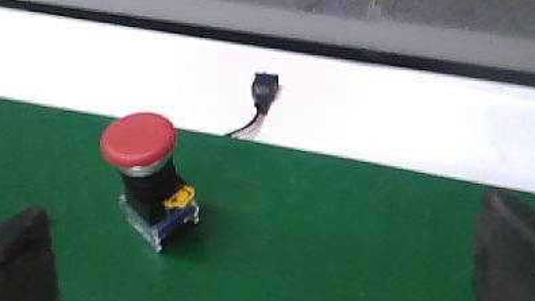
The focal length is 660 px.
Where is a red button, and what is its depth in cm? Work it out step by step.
Position in the image: (135, 141)
Endpoints: (102, 139), (176, 139)
Apparent span = 176 - 102 = 74 px
Real span ≈ 3.6 cm
Depth = focal length × real span / apparent span = 660 × 3.6 / 74 = 32.1 cm
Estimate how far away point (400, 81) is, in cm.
56.3
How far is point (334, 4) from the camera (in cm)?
54.2
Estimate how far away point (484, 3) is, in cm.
49.8
